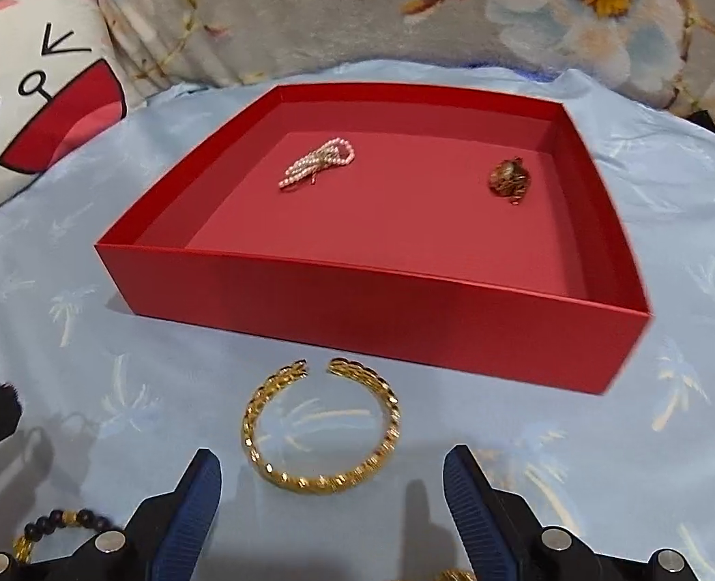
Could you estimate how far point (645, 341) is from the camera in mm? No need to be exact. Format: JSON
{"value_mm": 175}
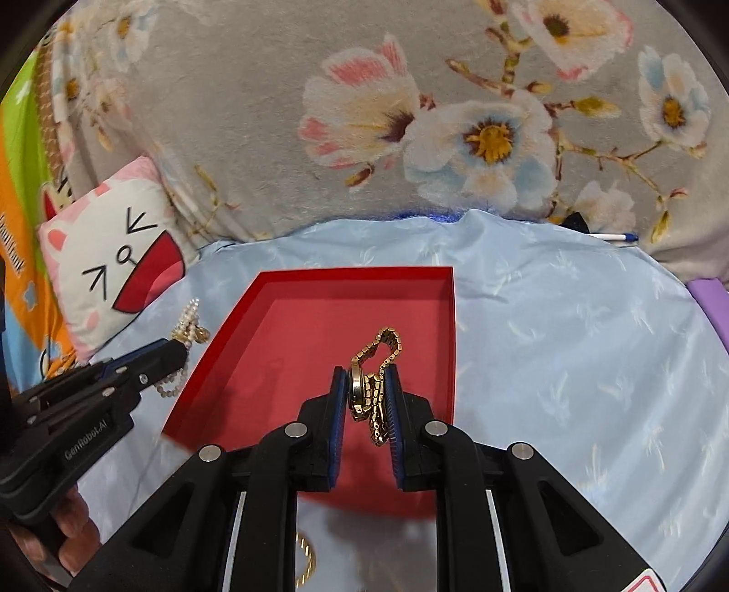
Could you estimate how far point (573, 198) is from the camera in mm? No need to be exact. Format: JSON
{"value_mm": 318}
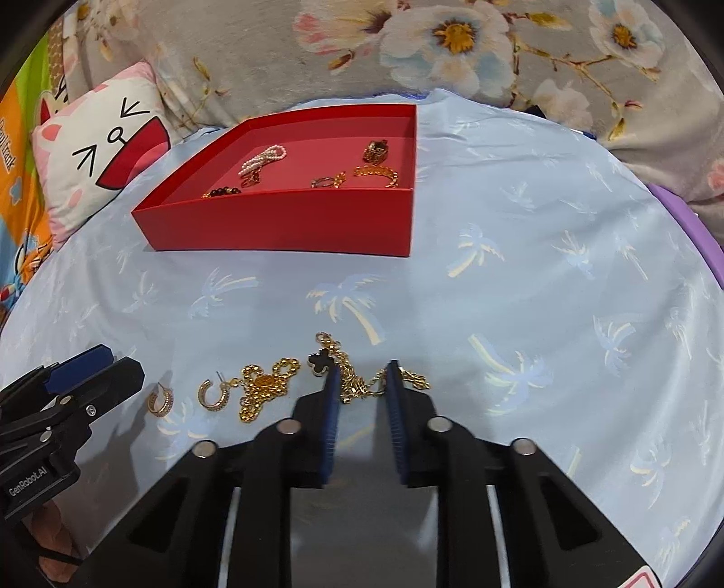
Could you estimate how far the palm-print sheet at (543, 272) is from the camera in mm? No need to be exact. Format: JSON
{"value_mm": 160}
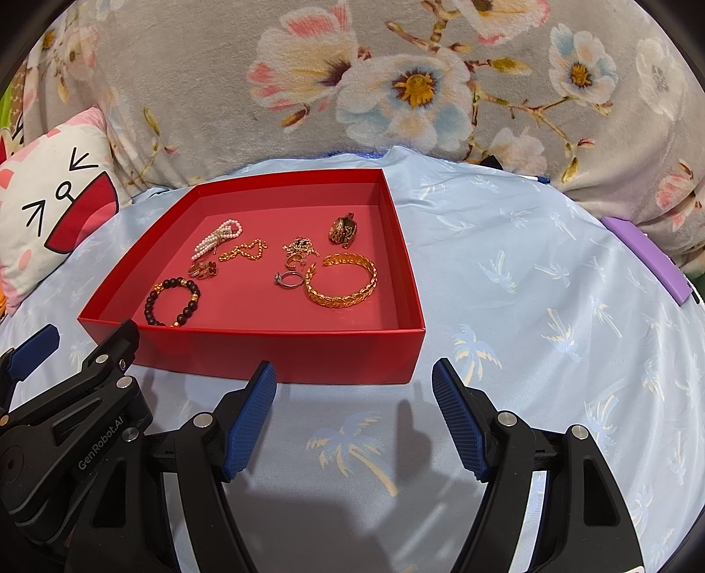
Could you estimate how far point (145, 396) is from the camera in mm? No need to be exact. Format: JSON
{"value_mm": 135}
